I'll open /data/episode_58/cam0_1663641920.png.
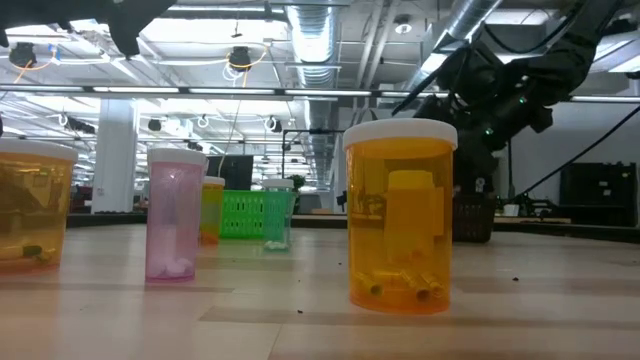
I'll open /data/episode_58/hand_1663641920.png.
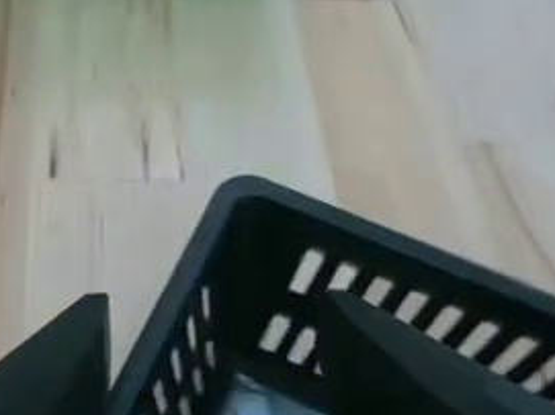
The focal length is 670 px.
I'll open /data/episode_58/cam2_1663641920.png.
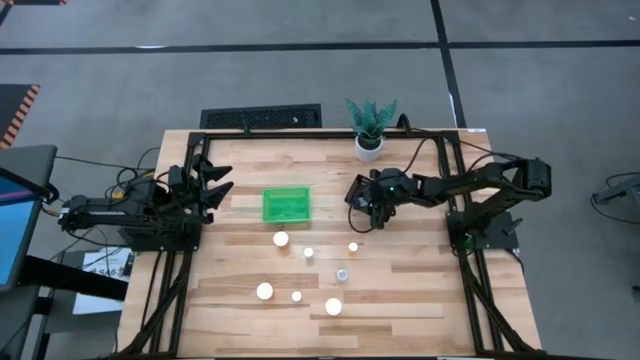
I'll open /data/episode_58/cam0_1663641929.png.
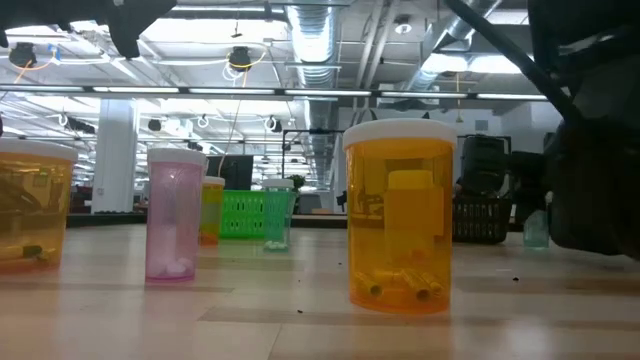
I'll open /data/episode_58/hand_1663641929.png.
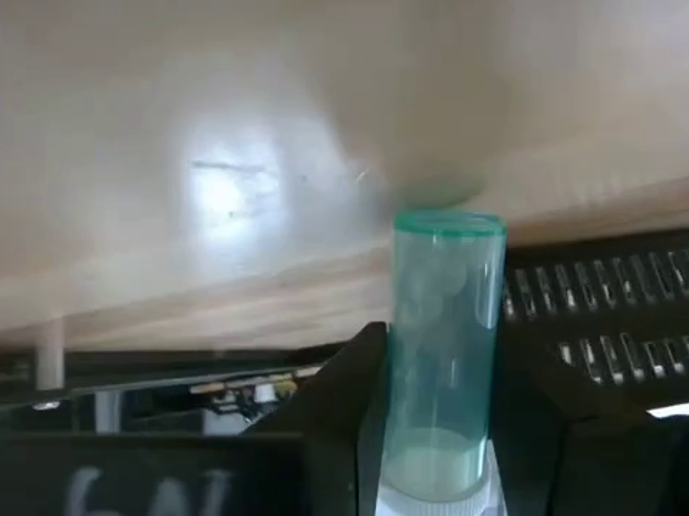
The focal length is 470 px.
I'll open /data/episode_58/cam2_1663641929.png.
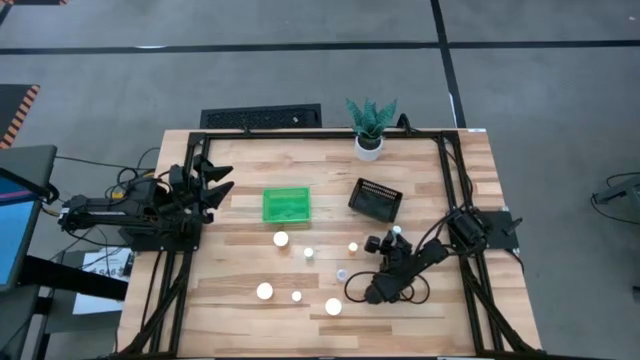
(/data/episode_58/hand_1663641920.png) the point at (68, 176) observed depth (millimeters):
182
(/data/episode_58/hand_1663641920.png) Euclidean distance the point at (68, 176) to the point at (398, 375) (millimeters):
129
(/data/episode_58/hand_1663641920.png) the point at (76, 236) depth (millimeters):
174
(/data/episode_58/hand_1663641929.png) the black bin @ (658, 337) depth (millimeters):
136
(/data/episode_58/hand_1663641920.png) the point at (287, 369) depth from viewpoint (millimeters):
163
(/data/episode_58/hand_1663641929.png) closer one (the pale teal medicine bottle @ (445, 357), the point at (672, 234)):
pale teal medicine bottle @ (445, 357)
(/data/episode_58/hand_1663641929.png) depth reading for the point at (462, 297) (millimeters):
80
